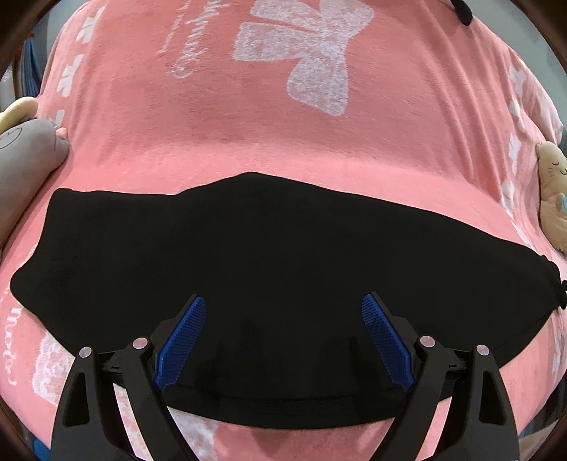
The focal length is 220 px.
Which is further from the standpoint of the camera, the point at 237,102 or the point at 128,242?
the point at 237,102

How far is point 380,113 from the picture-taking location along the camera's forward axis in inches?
12.03

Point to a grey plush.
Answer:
(24, 170)

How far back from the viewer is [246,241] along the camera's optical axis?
18.1 centimetres

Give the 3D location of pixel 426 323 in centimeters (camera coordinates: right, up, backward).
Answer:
(11.6, -6.9, -14.1)

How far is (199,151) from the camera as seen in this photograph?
1.074 feet

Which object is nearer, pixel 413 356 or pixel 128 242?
pixel 413 356

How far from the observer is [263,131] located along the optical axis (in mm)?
327

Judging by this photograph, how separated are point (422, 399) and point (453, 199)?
0.369m

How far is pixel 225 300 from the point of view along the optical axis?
0.501ft

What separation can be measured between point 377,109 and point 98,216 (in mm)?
433

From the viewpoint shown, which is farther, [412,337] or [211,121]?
[211,121]

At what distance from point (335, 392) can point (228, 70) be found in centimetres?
42.4

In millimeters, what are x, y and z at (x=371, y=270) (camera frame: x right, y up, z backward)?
(74, -27, -175)

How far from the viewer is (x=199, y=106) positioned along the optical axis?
0.297m

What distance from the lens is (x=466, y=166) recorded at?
1.099 ft

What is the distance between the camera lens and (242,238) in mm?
182

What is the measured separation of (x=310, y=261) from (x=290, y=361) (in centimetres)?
8.1

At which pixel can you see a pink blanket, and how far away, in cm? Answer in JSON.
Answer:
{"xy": [213, 134], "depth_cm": 32.5}
